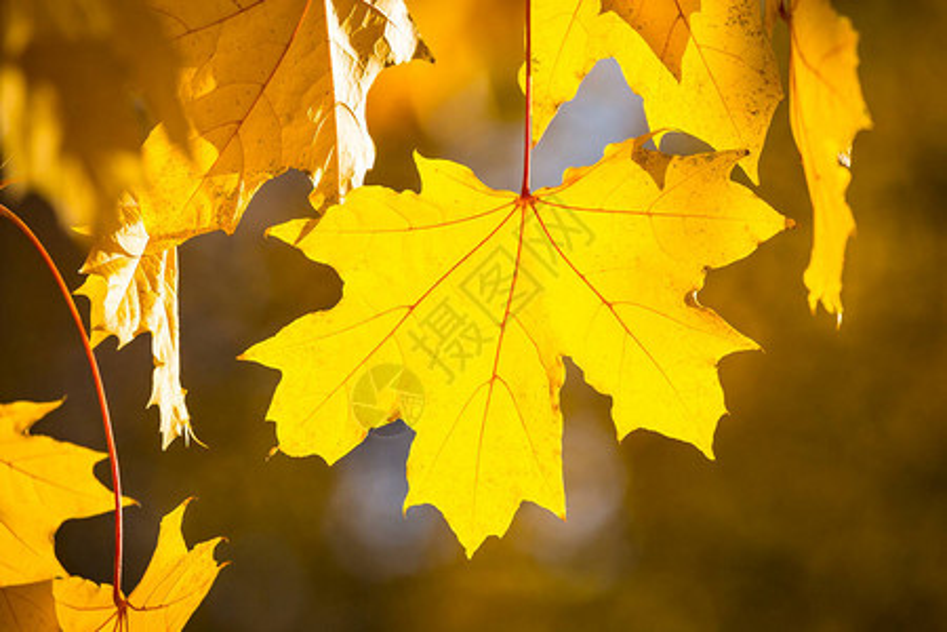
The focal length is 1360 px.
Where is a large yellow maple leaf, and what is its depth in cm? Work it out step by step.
Position in the image: (516, 321)
Endpoints: (268, 413), (781, 228)
Size in pixels = √((781 − 268)² + (413 − 228)²) = 545 px
True size ≈ 15.0 cm
Depth = focal length × true size / size in pixels = 1360 × 15.0 / 545 = 37.4 cm
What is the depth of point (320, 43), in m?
0.357
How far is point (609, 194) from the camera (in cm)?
36.8
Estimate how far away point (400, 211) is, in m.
0.369
